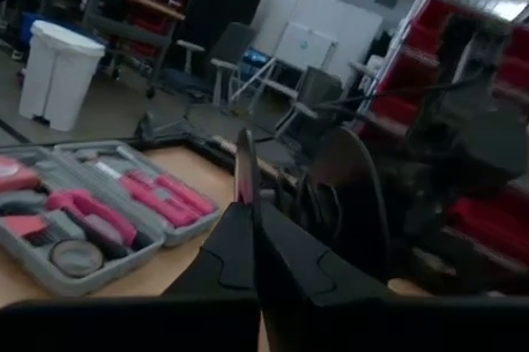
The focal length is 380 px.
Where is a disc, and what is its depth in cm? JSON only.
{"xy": [77, 259], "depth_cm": 30.5}
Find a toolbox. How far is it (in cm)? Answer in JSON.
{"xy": [47, 215], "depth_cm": 34.0}
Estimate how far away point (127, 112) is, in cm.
340.3
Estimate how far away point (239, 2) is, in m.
3.666
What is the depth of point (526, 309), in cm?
3.6
